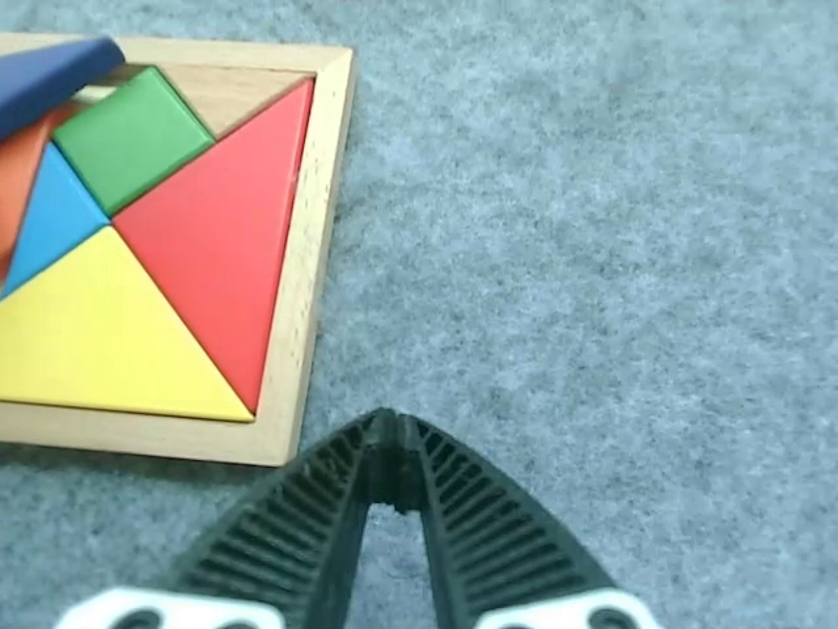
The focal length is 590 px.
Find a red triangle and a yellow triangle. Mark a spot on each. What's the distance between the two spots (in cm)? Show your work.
Red triangle: pixel (207, 232), depth: about 15.6 cm
Yellow triangle: pixel (92, 334), depth: about 14.9 cm
Difference in the image plane: about 3.7 cm
Depth difference = 15.6 - 14.9 = 0.7 cm
Straight-line distance = sqrt(difference in the image plane^2 + depth difference^2) = sqrt(3.7^2 + 0.7^2) = 3.8 cm
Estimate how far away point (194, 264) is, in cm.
15.3
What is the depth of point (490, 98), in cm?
17.6
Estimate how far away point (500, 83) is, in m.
0.177
